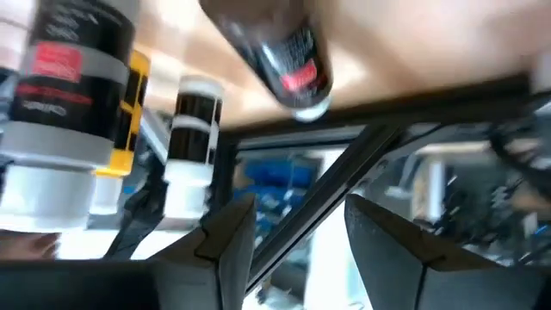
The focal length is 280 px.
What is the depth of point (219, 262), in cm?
6.2
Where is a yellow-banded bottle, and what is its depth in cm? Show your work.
Position in the image: (109, 176)
Opposite edges: (100, 213), (148, 58)
Apparent size = sqrt((148 - 100)^2 + (213 - 58)^2) = 162 px
True size ≈ 10.0 cm
Distance from the camera = focal length * true size / apparent size = 280 * 10.0 / 162 = 17.3 cm
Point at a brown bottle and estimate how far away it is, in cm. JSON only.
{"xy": [269, 28], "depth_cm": 9.3}
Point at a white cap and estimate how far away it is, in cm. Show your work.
Position in the image: (46, 193)
Opposite edges: (43, 231), (49, 168)
Apparent size = sqrt((49 - 43)^2 + (231 - 168)^2) = 63 px
True size ≈ 2.2 cm
Distance from the camera = focal length * true size / apparent size = 280 * 2.2 / 63 = 9.8 cm
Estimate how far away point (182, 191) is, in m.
0.194
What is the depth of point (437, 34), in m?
0.123
